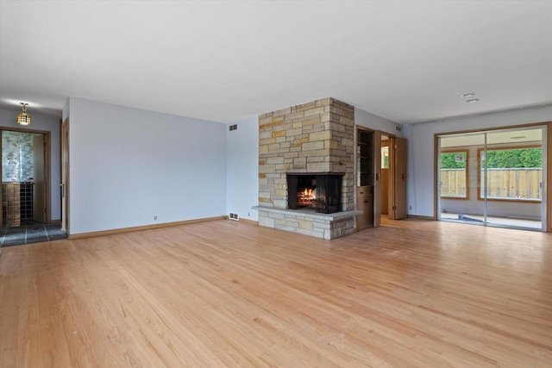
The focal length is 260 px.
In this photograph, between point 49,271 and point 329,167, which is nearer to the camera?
point 49,271

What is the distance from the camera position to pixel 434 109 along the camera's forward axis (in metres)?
5.75

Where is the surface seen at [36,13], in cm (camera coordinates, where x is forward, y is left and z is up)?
(236, 213, 152)

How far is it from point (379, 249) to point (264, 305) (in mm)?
2521

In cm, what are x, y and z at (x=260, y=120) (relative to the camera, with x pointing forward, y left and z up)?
(625, 36, 151)

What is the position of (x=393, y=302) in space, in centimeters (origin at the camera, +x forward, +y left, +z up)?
(242, -108, -108)

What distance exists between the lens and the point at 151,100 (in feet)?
16.6

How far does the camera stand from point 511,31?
263 centimetres

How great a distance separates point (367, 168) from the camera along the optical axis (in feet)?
20.1

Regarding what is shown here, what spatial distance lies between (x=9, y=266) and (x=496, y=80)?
7.24m

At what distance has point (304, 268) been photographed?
3316 millimetres

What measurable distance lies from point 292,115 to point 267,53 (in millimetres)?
2396

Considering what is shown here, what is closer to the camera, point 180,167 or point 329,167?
point 329,167

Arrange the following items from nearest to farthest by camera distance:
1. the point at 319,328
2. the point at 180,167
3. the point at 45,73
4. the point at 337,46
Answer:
the point at 319,328 → the point at 337,46 → the point at 45,73 → the point at 180,167

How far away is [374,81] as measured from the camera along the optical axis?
4020 mm

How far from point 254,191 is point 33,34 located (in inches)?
180

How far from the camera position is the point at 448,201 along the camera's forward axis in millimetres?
7047

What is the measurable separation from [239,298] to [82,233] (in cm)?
410

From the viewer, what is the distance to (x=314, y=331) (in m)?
1.97

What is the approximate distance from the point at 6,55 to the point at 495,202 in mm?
9283

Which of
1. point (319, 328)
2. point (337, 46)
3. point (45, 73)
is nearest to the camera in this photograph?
point (319, 328)

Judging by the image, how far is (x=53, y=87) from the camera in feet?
14.1

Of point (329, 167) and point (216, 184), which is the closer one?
point (329, 167)
